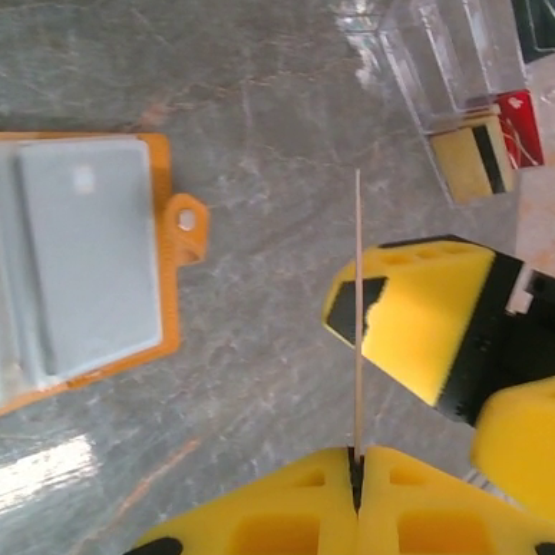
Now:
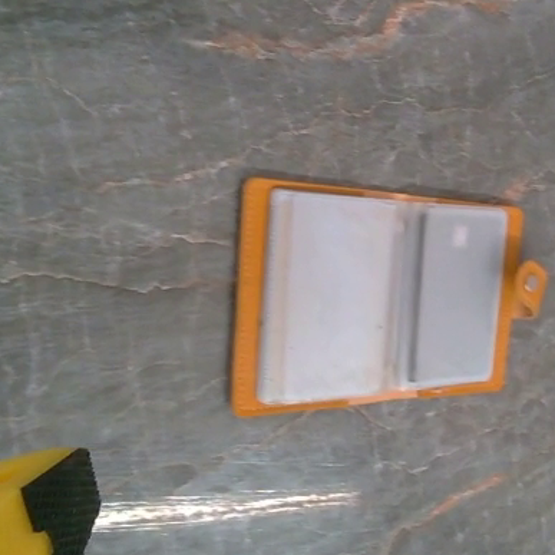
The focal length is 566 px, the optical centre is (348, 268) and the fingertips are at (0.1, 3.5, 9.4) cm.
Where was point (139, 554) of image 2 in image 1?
out of view
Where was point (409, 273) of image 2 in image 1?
[15, 237]
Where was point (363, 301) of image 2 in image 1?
out of view
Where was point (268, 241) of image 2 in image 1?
out of view
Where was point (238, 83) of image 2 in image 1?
out of view
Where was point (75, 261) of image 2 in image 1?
out of view
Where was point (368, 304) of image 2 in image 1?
out of view
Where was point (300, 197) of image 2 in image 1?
out of view
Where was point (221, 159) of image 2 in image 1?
out of view
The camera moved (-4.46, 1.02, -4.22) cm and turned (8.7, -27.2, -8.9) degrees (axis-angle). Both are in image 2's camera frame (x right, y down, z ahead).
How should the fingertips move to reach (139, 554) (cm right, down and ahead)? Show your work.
Same point in image 1: out of view, so can't triangulate
Depth by eye ≈ 23.9 cm
Right of the camera = (x - centre x) * depth / focal length = (139 - 348) * 23.9 / 566 = -8.8 cm
Down from the camera = (y - centre y) * depth / focal length = (554 - 268) * 23.9 / 566 = 12.1 cm
Offset = (right, down, depth) - fingertips = (-8.8, 12.1, 23.9) - (0.1, 3.5, 9.4) = (-8.9, 8.6, 14.5) cm
Between the fingers? no
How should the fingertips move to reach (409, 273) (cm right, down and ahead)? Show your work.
Same point in image 1: (15, 237)
Lens distortion: small
Without the rotation = (15, 237) rotated by (-8.7, 27.2, 8.9) degrees = (316, 298)
Parallax in x = 316 - 409 = -93 px
Pixels from centre = 316 - 348 = -32 px
Depth = (focal length * move right - pixels from centre * move ahead) / parallax = (566 * (-4.46) - (-32) * (-4.22)) / (-93) = (-2524.36 - 135.04) / (-93) = -2659.4 / (-93) = 28.6 cm
Right of the camera = (x - centre x) * depth / focal length = (409 - 348) * 28.6 / 566 = 3.1 cm
Down from the camera = (y - centre y) * depth / focal length = (273 - 268) * 28.6 / 566 = 0.3 cm
Offset = (right, down, depth) - fingertips = (3.1, 0.3, 28.6) - (0.1, 3.5, 9.4) = (3.0, -3.2, 19.2) cm
Between the fingers? no
